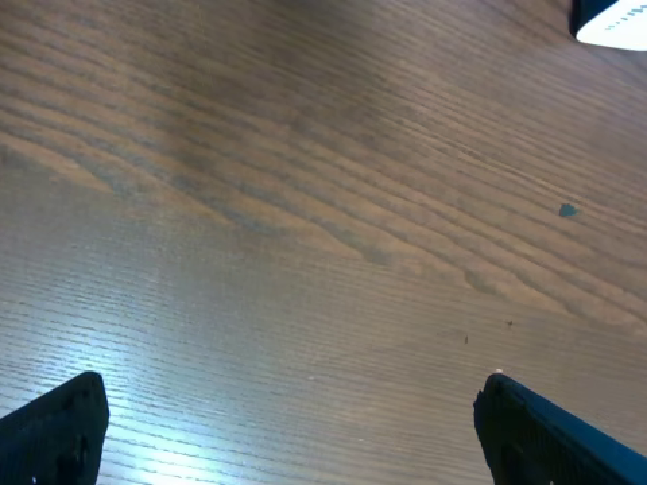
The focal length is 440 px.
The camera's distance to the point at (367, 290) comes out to 29.7 cm.
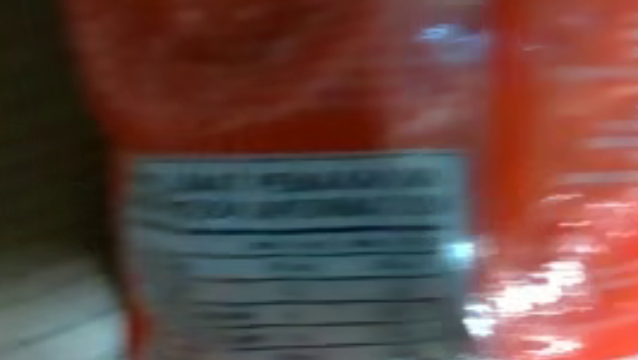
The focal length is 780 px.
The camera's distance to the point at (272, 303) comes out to 9.4 cm.
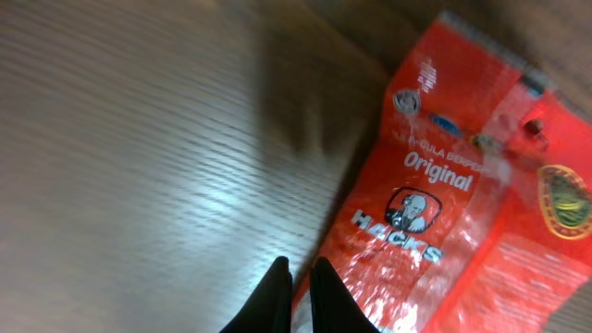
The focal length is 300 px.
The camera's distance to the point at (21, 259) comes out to 14.4 cm.
